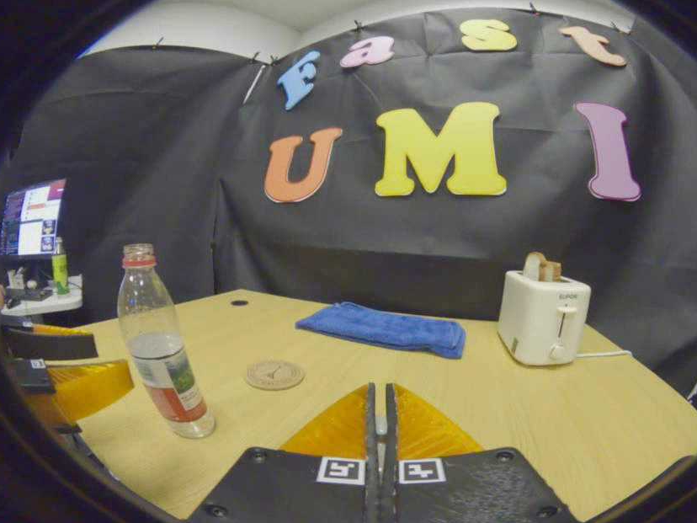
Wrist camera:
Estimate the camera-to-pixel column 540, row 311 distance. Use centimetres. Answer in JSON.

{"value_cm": 33.3}

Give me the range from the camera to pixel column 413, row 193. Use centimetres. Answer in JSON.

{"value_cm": 66.6}

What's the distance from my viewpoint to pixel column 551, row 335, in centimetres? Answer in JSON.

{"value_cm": 31.9}

